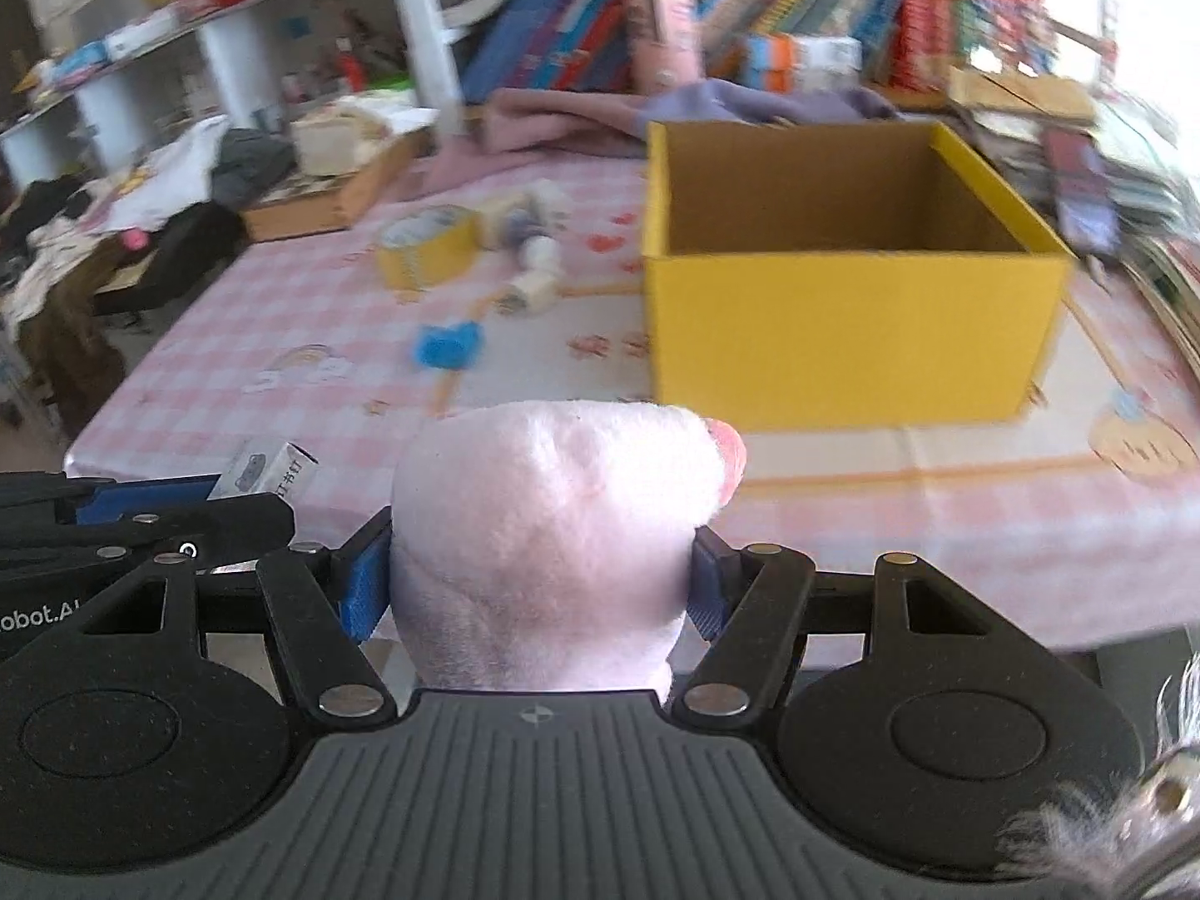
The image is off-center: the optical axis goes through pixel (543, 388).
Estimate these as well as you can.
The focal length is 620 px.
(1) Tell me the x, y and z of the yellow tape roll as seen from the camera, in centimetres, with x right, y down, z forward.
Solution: (-8.9, -10.6, 52.2)
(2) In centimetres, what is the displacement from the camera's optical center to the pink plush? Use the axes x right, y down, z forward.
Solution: (0.2, 2.3, 9.5)
